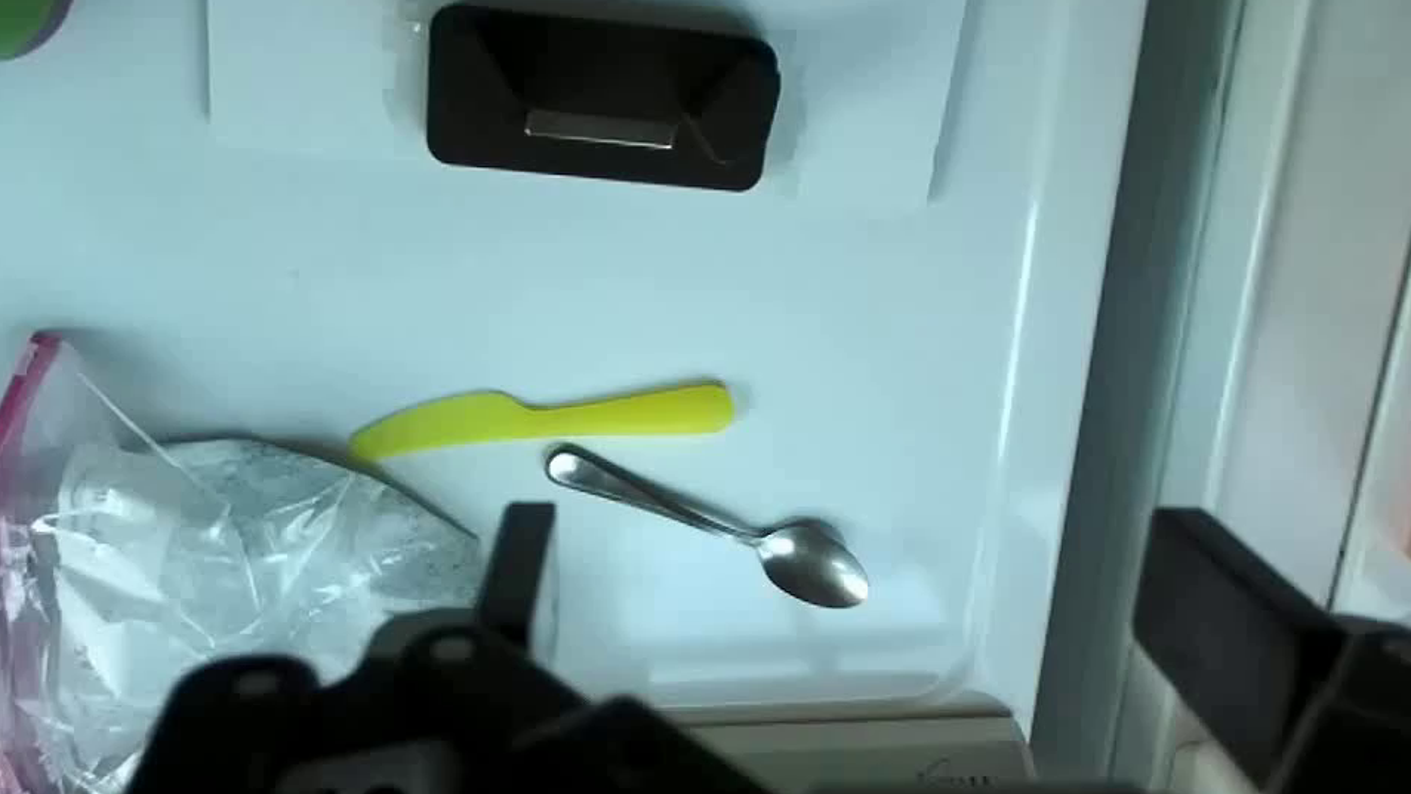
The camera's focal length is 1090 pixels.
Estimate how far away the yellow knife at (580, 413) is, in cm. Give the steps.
Physical size ≈ 16.9 cm
Edge pixels: (357, 431), (732, 401)
Apparent size = √((732 - 357)² + (431 - 401)²) = 376 px
Distance = focal length · physical size / apparent size = 1090 · 16.9 / 376 = 49.0 cm
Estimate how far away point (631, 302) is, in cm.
47.6
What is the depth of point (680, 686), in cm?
54.9
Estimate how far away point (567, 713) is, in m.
0.099
